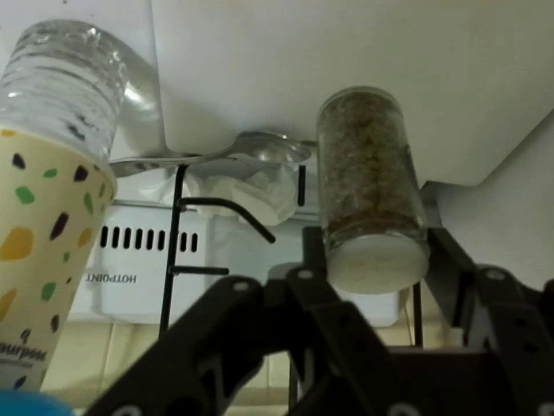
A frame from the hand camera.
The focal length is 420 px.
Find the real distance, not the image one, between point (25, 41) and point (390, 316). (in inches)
About 16.3 inches.

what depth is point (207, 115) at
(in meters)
About 0.323 meters.

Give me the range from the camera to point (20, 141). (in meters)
About 0.195 meters.

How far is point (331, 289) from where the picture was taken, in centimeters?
About 11.7 centimeters.

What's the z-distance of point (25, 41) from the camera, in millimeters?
About 256 millimeters.

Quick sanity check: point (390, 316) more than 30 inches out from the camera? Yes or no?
No.

